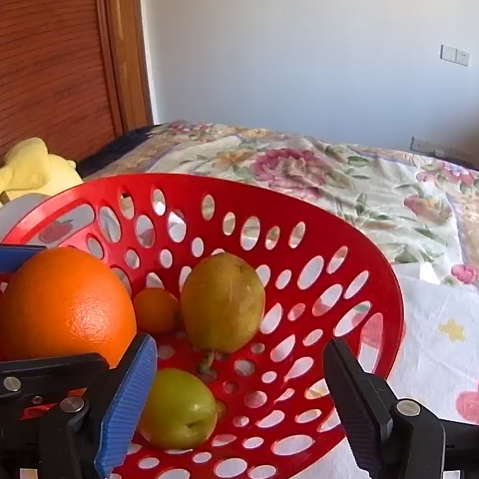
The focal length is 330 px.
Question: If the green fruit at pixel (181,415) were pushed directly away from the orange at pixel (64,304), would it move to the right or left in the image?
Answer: right

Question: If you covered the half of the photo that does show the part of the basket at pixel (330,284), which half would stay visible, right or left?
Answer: left

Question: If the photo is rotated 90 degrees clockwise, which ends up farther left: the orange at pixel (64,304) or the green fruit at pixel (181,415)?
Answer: the green fruit

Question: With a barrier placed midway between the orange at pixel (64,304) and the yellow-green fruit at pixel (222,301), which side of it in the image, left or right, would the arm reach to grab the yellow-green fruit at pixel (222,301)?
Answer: right

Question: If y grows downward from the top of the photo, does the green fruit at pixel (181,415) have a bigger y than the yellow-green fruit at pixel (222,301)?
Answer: yes

